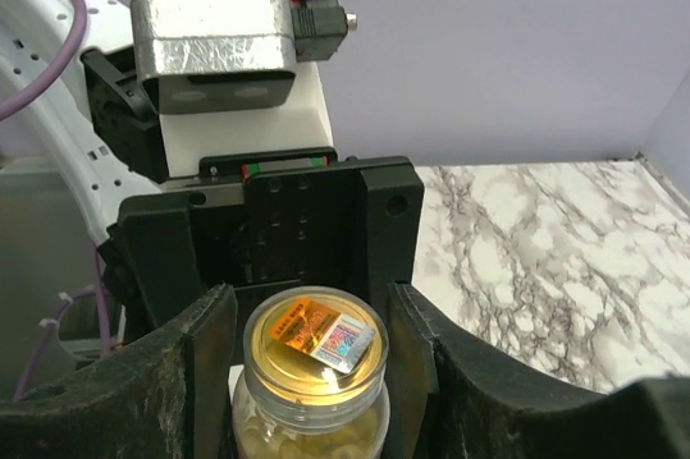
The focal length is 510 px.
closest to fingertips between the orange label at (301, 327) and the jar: orange label
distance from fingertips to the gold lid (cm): 3
